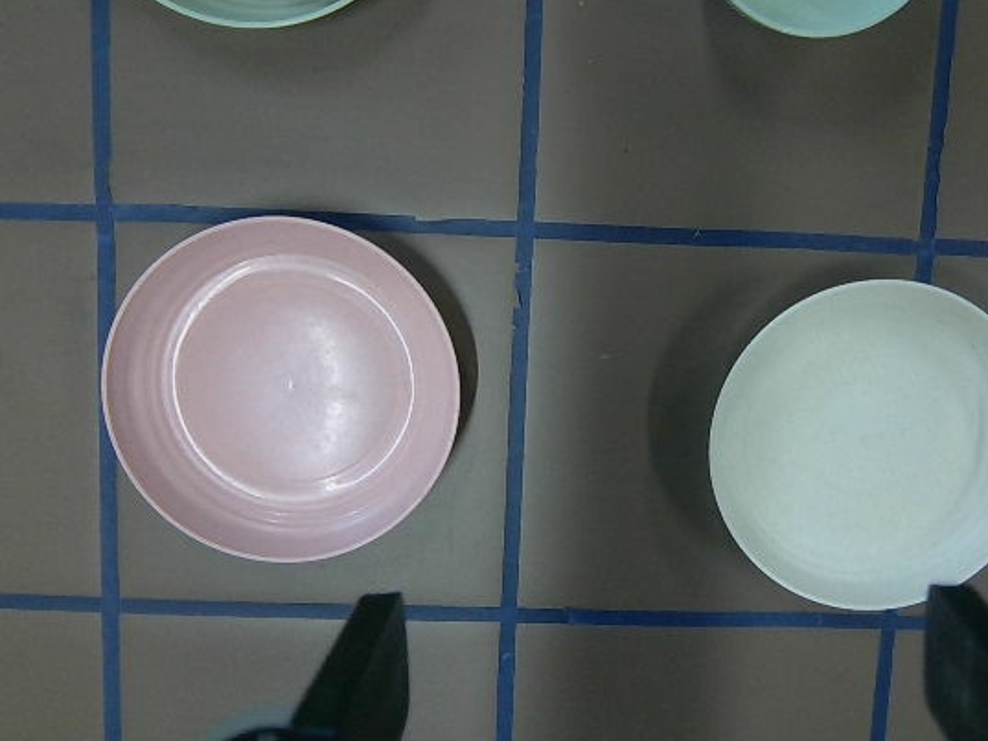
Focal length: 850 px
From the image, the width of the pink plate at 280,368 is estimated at 202 millimeters.
